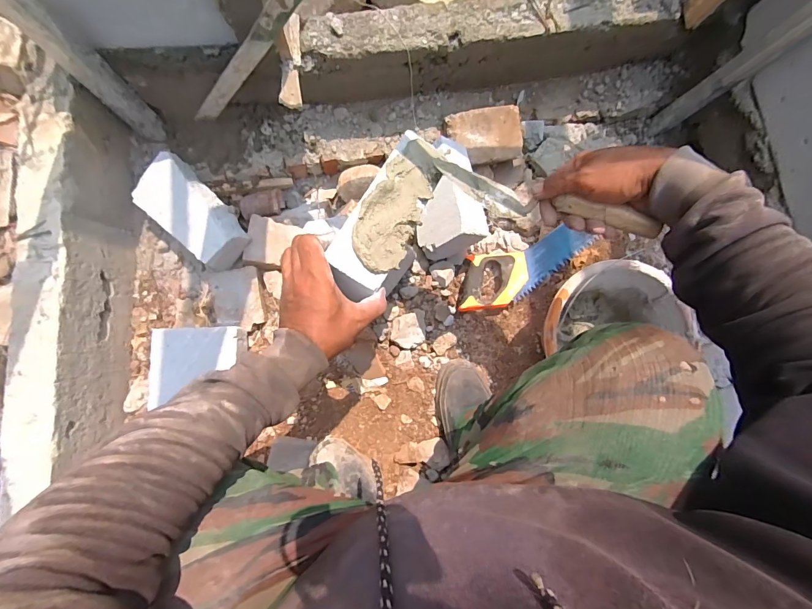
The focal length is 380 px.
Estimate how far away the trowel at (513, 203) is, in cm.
48.7
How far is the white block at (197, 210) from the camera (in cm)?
70.9
